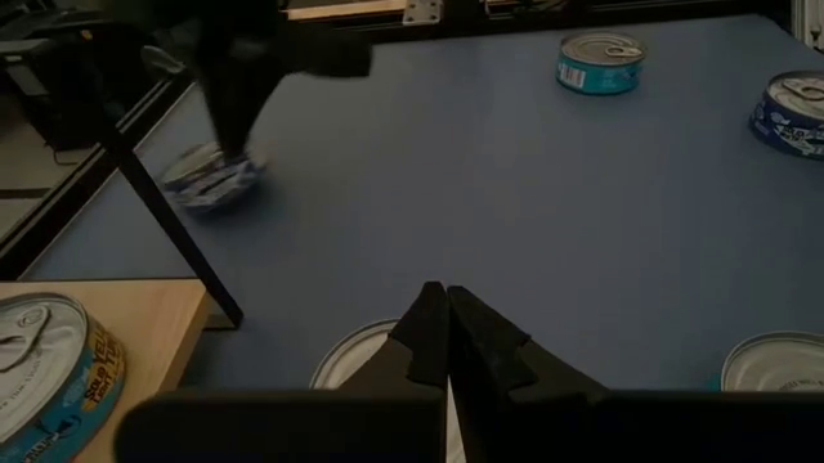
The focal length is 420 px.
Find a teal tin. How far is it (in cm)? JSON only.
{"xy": [601, 57], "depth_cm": 41.4}
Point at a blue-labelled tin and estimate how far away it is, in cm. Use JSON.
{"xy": [788, 115], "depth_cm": 32.4}
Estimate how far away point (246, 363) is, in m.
0.25
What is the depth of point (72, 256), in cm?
33.4
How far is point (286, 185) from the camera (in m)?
0.37
